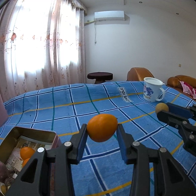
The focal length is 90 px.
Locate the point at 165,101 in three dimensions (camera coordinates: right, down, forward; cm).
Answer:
(31.8, 1.3, 35.1)

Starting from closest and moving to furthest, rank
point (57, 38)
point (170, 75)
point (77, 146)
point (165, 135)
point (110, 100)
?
point (77, 146), point (165, 135), point (110, 100), point (57, 38), point (170, 75)

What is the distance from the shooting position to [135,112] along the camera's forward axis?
11.71 inches

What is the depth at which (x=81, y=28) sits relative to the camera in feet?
6.127

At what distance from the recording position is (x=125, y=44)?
205.3 centimetres

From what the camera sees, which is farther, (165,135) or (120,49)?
(120,49)

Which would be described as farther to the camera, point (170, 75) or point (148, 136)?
point (170, 75)

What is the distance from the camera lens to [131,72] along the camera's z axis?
5.266 feet

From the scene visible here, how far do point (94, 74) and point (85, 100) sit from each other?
1838 mm

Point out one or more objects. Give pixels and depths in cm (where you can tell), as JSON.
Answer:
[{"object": "smooth round orange fruit", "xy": [102, 127], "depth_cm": 9.7}, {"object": "dull yellow-brown round fruit", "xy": [161, 107], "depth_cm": 12.2}, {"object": "blue plaid tablecloth", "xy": [68, 111], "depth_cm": 31.5}, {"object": "open rectangular metal tin", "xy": [3, 148]}]

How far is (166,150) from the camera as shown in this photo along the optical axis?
0.055 meters

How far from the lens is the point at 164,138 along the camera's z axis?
0.571 feet

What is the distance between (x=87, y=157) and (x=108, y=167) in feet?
0.151

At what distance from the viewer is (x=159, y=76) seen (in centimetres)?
211.2

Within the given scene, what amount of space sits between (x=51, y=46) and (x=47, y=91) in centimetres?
117.6

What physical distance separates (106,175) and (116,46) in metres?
2.563

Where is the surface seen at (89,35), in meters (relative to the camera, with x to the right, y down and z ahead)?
(-0.273, -1.750, 2.155)

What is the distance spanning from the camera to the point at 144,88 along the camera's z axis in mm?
394
